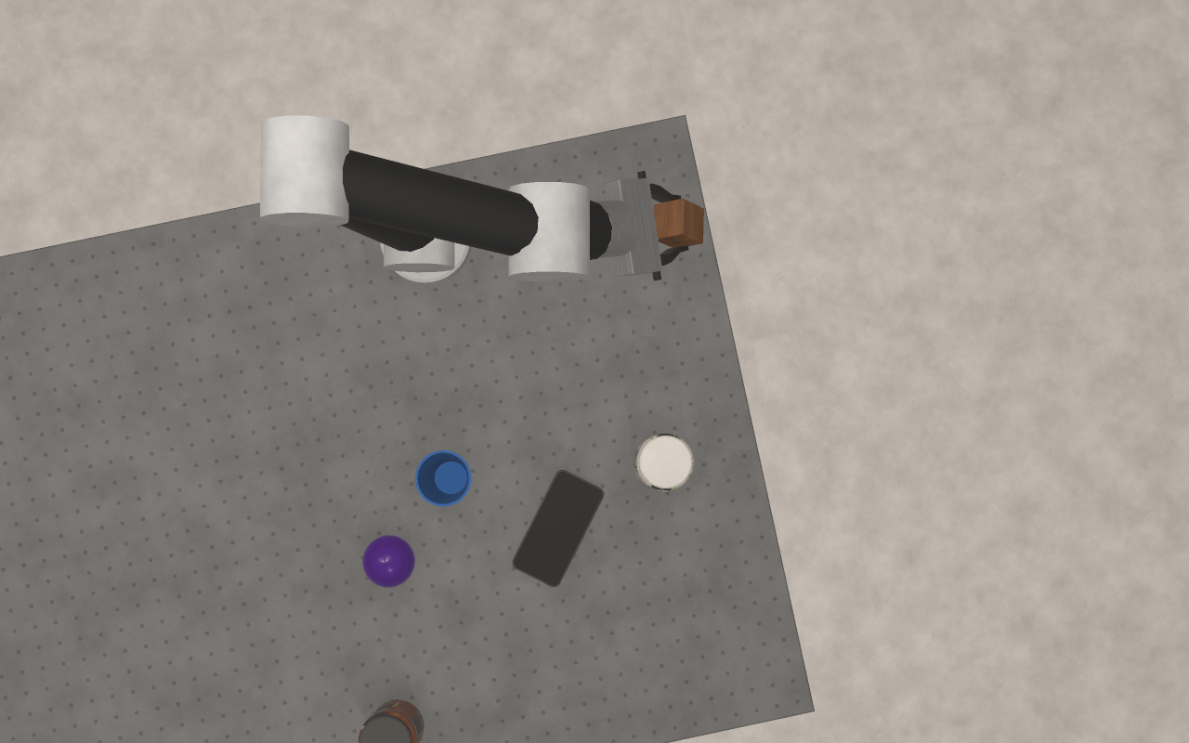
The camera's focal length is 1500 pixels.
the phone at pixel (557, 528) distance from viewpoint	1.94 metres
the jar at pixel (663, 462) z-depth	1.80 metres
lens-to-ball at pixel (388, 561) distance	1.88 metres
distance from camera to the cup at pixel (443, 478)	1.94 metres
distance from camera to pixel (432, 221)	1.54 metres
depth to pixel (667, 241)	1.83 metres
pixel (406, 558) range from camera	1.89 metres
